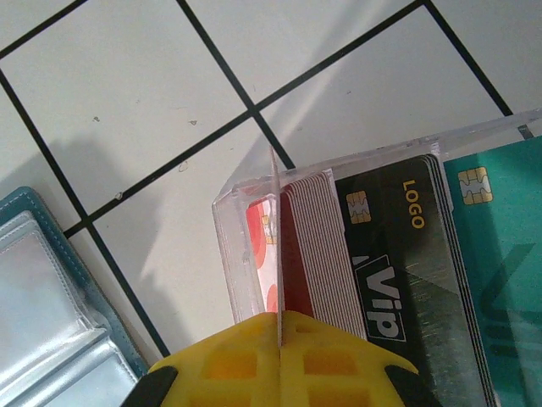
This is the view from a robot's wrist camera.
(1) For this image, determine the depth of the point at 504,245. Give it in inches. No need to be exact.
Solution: It's roughly 4 in from the lens.
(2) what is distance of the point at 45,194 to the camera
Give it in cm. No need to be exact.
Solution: Approximately 17 cm.
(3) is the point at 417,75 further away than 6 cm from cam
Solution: Yes.
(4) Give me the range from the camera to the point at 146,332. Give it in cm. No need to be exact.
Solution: 16 cm from the camera.
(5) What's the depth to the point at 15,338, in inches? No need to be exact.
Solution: The camera is 6 in from the point at 15,338.
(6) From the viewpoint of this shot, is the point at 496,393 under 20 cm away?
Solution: Yes.
